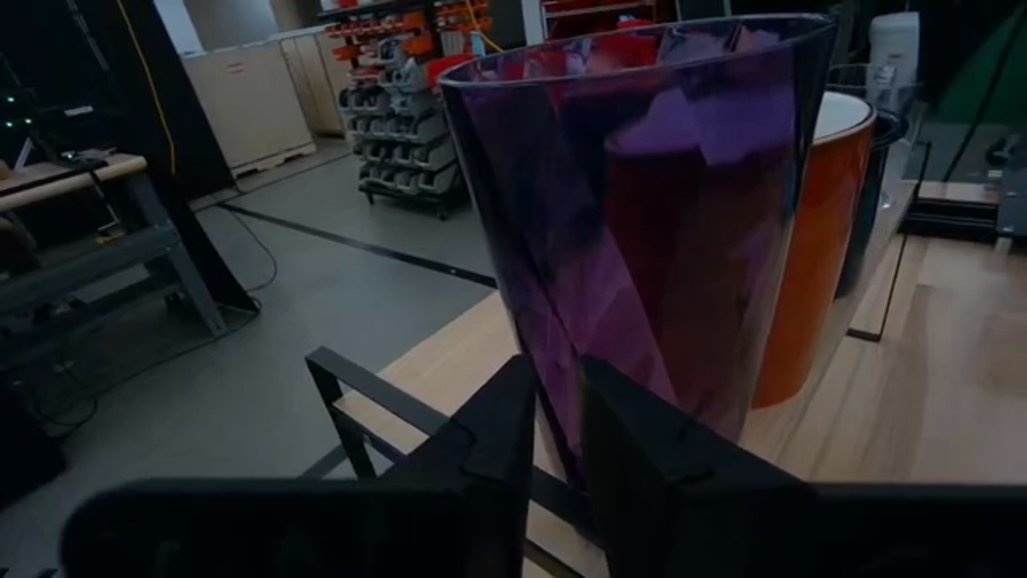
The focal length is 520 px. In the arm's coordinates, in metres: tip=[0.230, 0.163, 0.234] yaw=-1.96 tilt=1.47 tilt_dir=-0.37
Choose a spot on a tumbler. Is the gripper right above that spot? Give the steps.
Tumbler: pixel (674, 241)
Where the gripper would land: below the picture
Offset right in the picture ~ 0.026 m
Offset up in the picture ~ 0.011 m
Picture right, in the arm's axes = (cos(yaw), sin(yaw)) = (cos(-1.96), sin(-1.96)) = (-0.379, -0.925)
Picture up, in the arm's axes = (-sin(yaw), cos(yaw)) = (0.925, -0.379)
Move = offset right * picture right + offset up * picture up = 0.026 * (-0.379, -0.925) + 0.011 * (0.925, -0.379) = (0.000, -0.028) m
Goal = tip + move = (0.230, 0.163) + (0.000, -0.028) = (0.230, 0.135) m
Distance to move = sqrt(0.000**2 + (-0.028)**2) = 0.028 m
Lined up (within 0.02 m)? 0.028 >= 0.02, so no
